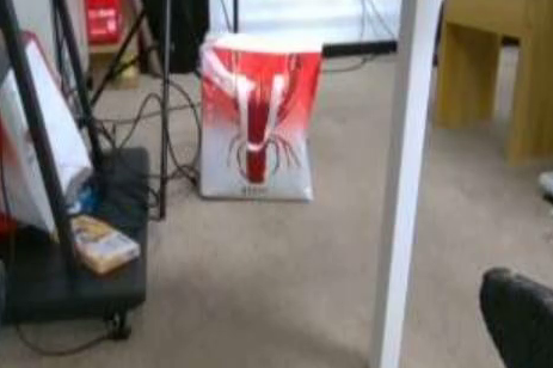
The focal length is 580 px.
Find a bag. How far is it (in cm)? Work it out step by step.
Position in the image: (258, 81)
Opposite edges: (202, 115), (310, 118)
Size in the image = √((310 − 202)² + (118 − 115)²) = 108 px
Actual size ≈ 26.6 cm
Depth = focal length × actual size / size in the image = 580 × 26.6 / 108 = 142.9 cm
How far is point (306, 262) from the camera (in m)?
1.242
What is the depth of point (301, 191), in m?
1.499
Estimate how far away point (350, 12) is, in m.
2.833
